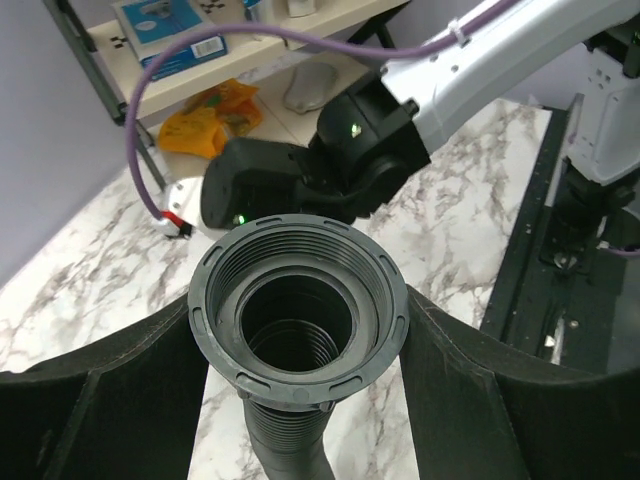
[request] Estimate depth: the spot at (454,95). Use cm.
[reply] Roughly 27.1 centimeters
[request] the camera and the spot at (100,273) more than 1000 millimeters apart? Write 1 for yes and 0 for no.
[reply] 0
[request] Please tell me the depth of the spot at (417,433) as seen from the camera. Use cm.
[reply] Roughly 11.7 centimeters
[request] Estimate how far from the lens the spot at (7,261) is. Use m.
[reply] Roughly 0.646 meters
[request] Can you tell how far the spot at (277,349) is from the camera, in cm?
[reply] Roughly 17.0 centimeters
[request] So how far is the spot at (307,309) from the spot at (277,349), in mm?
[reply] Roughly 25 millimeters
